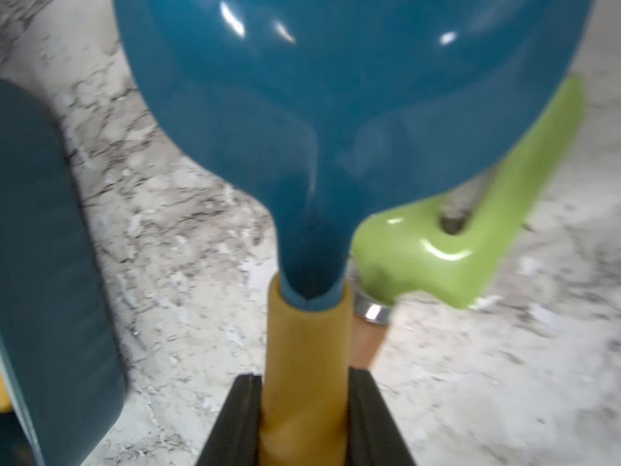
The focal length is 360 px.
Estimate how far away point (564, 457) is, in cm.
14.8
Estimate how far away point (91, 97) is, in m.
0.196
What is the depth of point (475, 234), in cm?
13.5
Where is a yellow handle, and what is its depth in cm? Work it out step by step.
Position in the image: (302, 431)
Edges: (262, 394), (347, 398)
Size in the image = sqrt((347 - 262)**2 + (398 - 394)**2) = 85 px
Physical size ~ 1.6 cm
Distance = focal length * physical size / size in the image = 360 * 1.6 / 85 = 6.8 cm
